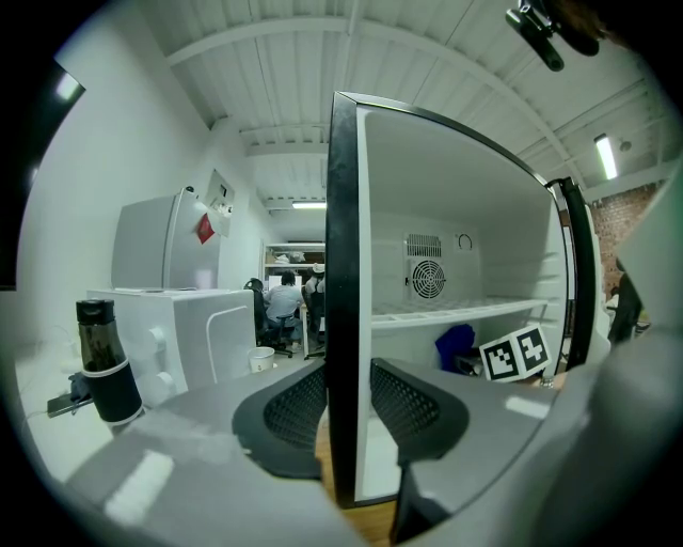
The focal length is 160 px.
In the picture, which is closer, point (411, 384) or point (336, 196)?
point (411, 384)

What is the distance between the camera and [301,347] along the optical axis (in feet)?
7.91

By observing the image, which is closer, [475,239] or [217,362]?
[217,362]

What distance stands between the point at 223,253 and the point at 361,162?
2.05 meters

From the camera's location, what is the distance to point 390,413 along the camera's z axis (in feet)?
0.25

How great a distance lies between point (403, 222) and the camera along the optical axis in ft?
1.08

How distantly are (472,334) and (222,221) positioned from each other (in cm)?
217.9

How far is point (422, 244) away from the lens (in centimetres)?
33.3

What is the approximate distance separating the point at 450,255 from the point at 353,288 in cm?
34.1

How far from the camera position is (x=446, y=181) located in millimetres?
187

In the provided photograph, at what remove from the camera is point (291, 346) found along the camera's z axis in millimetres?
2393

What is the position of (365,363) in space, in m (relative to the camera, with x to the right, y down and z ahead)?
(0.012, 0.058, 0.101)

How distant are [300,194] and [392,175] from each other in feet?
11.85

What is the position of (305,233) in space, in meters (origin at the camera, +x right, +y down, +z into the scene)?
(-1.033, -1.114, 3.843)

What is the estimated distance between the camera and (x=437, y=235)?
0.34 meters

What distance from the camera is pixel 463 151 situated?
0.13 m

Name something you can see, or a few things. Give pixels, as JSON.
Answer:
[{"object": "dark bottle", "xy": [101, 364]}]
